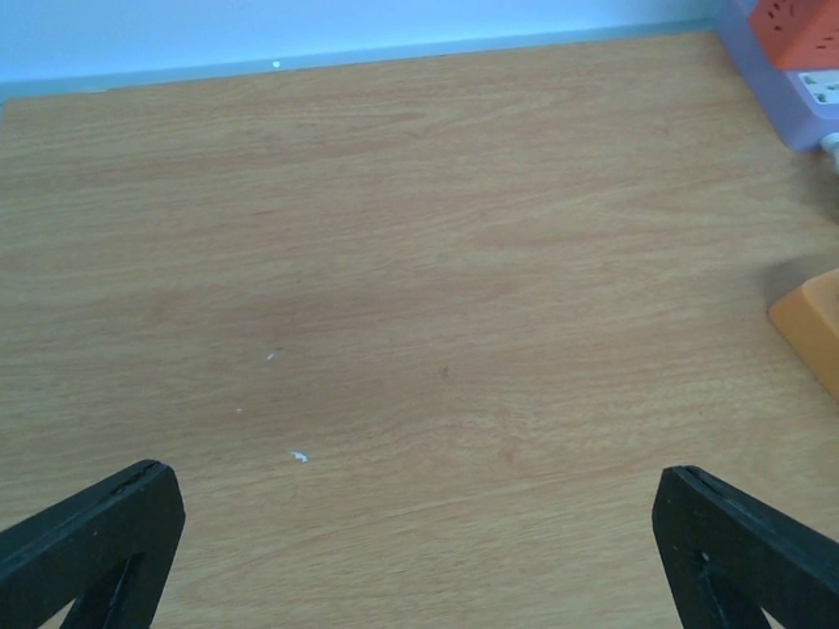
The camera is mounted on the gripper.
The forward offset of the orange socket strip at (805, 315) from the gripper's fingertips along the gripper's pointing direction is 8 in.
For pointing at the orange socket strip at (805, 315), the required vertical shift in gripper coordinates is down.
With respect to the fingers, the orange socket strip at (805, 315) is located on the right.
